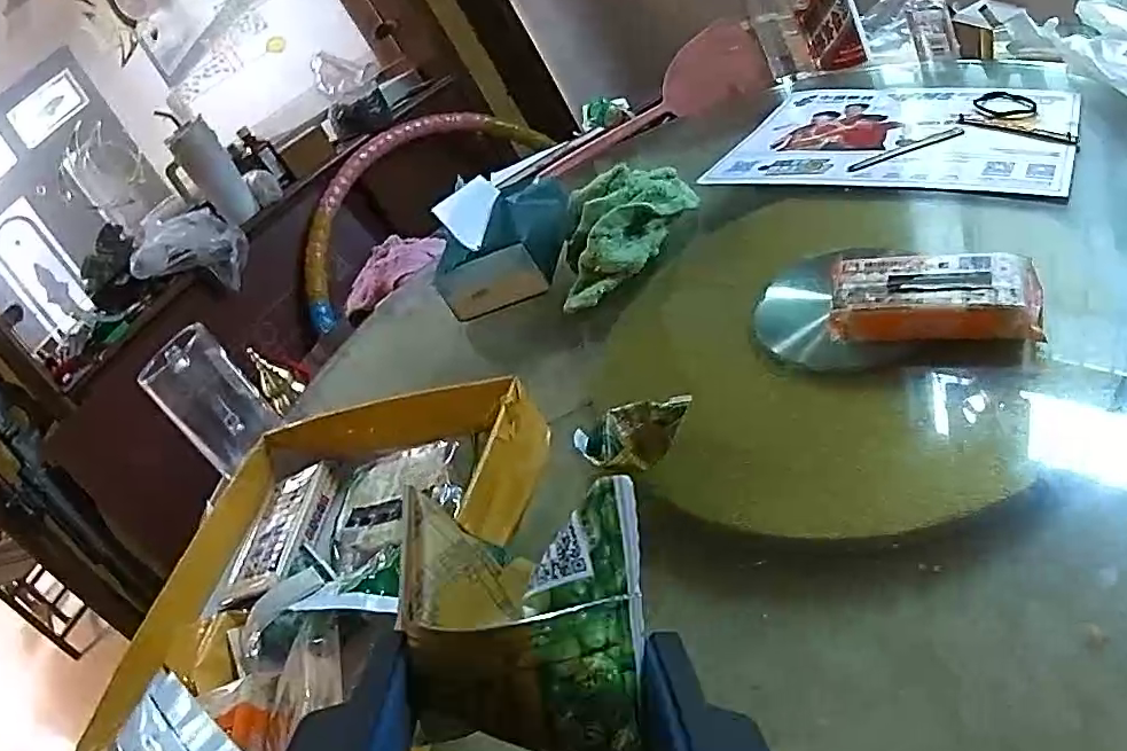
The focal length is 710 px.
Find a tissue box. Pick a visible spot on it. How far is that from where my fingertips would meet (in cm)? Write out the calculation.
Where the fingertips would meet: pixel (529, 671), depth ≈ 12.9 cm
Tissue box: pixel (508, 266), depth ≈ 52.7 cm
Forward = object depth - fingertip depth = 52.7 - 12.9 = 39.8 cm
Right of the fingertips ≈ -1.3 cm
Down from the fingertips ≈ -19.8 cm
Distance = √(forward² + right² + down²) = √(39.8² + (-1.3)² + (-19.8)²) = 44.5 cm
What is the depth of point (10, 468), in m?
1.16
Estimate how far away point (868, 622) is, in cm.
26.8
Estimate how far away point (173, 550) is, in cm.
133.5
